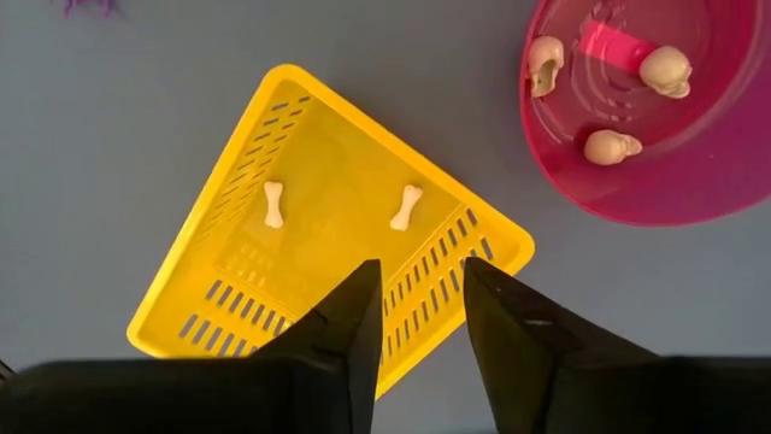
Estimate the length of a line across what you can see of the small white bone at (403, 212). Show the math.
Real size ≈ 2.4 cm
Opposite edges: (396, 229), (415, 187)
Size in the image = √((415 − 396)² + (229 − 187)²) = 46 px
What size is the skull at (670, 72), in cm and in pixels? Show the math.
Real size ≈ 2.2 cm
Opposite edges: (647, 56), (690, 86)
Size in the image = √((690 − 647)² + (86 − 56)²) = 52 px
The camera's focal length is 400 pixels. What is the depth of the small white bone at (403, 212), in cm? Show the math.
Distance = focal length × real size / size in the image = 400 × 2.4 / 46 = 20.9 cm
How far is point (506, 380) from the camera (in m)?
0.078
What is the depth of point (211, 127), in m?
0.190
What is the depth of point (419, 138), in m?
0.186
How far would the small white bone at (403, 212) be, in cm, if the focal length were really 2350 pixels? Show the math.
Distance = focal length × real size / size in the image = 2350 × 2.4 / 46 = 122.6 cm
